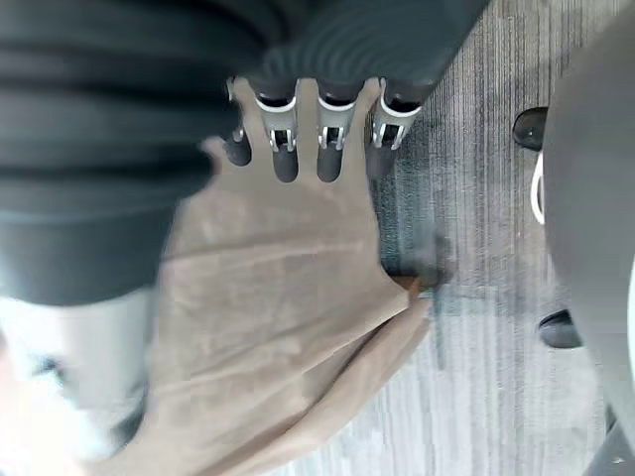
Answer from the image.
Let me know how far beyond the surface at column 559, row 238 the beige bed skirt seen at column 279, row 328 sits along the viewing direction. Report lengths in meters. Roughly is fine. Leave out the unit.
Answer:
0.14
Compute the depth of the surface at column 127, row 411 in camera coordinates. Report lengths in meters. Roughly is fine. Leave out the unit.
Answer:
0.15
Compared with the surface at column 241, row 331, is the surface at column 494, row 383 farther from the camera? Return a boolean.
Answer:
True
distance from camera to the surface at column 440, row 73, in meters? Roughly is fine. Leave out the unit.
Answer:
0.08
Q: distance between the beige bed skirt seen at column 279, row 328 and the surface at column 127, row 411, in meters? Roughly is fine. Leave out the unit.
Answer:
0.13
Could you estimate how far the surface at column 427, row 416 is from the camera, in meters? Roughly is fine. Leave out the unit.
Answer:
0.73
